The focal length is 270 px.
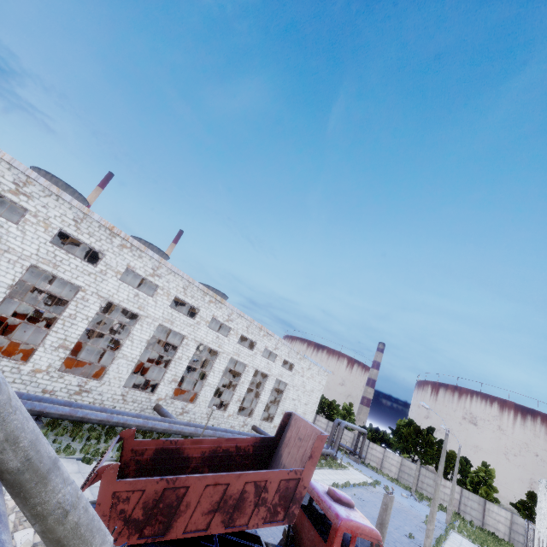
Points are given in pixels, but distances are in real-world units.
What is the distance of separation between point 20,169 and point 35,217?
100 inches

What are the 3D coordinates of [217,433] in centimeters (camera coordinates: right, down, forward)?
(-446, 1277, 2180)

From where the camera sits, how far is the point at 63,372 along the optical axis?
1745cm

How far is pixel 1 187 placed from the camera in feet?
47.4

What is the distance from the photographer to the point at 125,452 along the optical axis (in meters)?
9.84

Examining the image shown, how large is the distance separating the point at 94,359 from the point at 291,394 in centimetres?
2447

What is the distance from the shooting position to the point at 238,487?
8.07m

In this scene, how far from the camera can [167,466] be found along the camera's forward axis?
33.3 ft

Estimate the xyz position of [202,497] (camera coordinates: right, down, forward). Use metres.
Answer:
(-2.00, 6.35, 7.77)

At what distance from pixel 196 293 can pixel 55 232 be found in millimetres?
10781

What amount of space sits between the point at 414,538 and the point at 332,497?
20571mm

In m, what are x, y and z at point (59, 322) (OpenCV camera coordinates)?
(-13.23, 3.04, 16.91)

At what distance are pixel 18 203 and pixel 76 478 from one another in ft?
46.3

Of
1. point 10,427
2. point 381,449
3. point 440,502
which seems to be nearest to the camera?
point 10,427

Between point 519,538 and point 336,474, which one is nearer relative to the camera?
point 336,474

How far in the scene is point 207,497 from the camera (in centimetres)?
780

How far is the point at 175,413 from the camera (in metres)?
23.8

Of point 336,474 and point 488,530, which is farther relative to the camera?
point 488,530

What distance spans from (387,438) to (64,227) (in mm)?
60833

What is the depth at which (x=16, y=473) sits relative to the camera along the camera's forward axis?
203 centimetres

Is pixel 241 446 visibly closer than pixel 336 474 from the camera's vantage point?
Yes

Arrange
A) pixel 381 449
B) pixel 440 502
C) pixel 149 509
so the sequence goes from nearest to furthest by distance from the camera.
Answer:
pixel 149 509, pixel 440 502, pixel 381 449

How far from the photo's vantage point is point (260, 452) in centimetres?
1126
